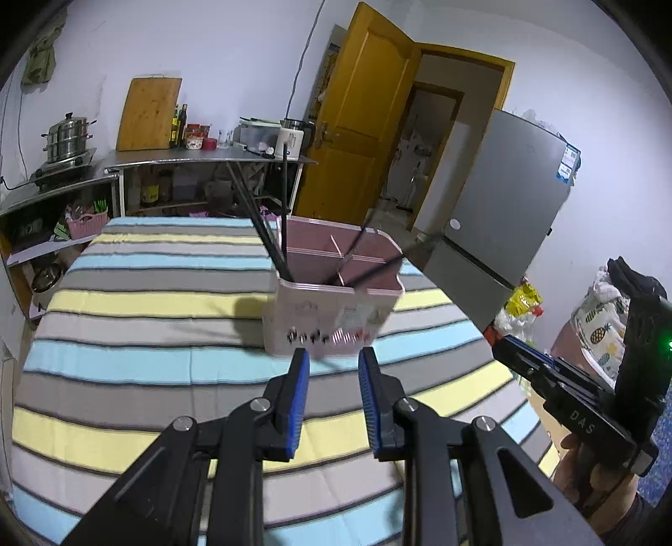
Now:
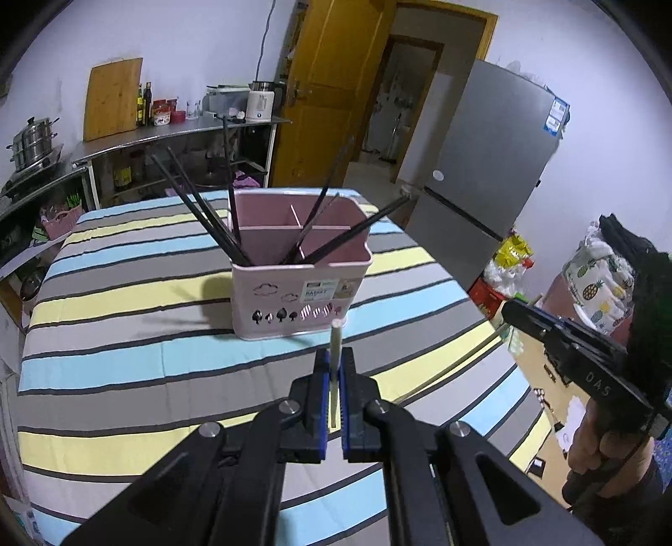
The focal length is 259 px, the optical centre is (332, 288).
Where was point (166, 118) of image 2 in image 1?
[199, 143]
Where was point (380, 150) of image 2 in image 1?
[397, 198]
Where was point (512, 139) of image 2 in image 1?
[526, 188]
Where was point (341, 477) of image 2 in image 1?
[360, 495]
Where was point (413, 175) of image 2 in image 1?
[428, 224]
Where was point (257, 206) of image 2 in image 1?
[300, 232]
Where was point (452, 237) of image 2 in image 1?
[465, 285]
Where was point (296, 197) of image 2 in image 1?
[336, 229]
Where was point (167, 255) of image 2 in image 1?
[201, 271]
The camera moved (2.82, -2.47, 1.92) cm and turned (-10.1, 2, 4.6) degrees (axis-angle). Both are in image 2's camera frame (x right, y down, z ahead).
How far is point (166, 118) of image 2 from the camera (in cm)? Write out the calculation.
In image 1: (199, 143)
Lens distortion: too large to triangulate
Estimated depth: about 93.9 cm
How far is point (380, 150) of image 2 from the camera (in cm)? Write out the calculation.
In image 1: (397, 198)
Lens distortion: too large to triangulate
Estimated depth: about 356.8 cm
